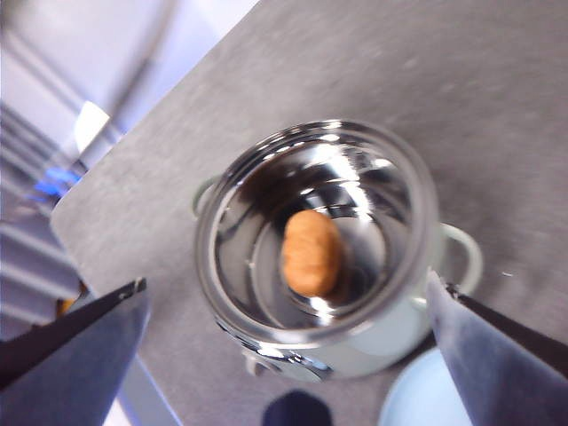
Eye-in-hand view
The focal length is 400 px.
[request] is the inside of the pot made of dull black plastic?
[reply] no, the inside of the pot is shiny silver metal.
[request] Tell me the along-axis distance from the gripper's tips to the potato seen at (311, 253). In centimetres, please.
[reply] About 22.9 cm
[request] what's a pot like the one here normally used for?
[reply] it's normally used for cooking or holding food.
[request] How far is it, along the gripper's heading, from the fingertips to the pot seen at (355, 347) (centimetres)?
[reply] About 14.9 cm
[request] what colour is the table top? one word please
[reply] grey
